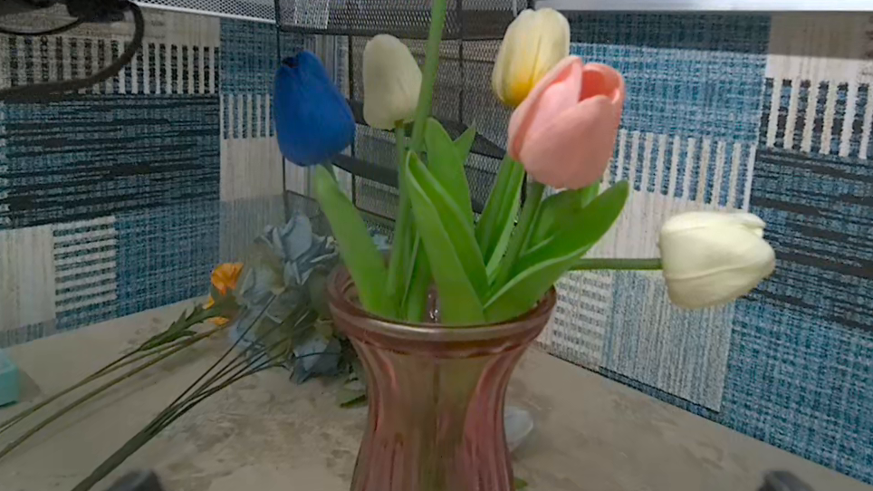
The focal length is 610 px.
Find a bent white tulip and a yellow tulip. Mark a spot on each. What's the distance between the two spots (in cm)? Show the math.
Bent white tulip: at (715, 257), depth ≈ 23.2 cm
Yellow tulip: at (530, 53), depth ≈ 27.1 cm
Difference in the image plane ≈ 10.3 cm
Depth difference = 27.1 − 23.2 = 3.9 cm
Distance = √(difference in the image plane² + depth difference²) = √(10.3² + 3.9²) = 11.0 cm
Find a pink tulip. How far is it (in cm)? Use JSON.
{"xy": [569, 120], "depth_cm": 18.2}
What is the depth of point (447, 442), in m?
0.241
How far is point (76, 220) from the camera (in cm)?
74.3
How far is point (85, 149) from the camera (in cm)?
74.1
